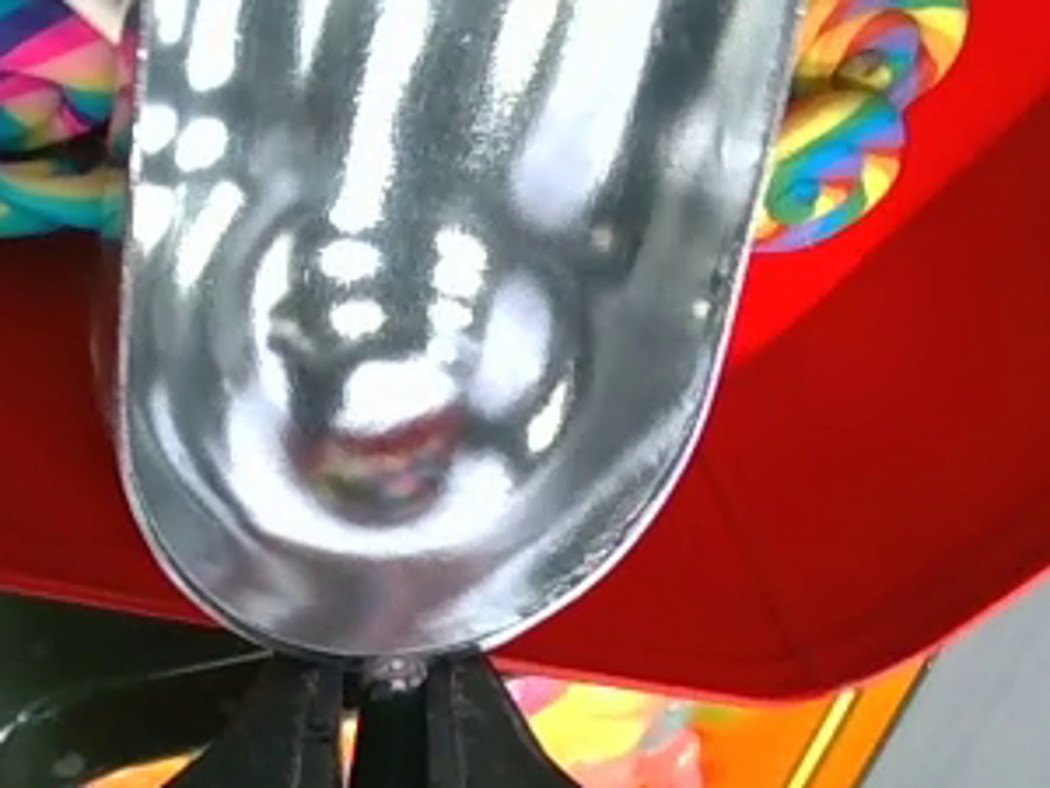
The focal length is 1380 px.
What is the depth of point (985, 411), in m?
0.179
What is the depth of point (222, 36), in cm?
11.0
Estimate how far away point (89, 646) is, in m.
0.160
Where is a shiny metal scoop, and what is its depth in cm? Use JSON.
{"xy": [463, 92], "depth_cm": 11.5}
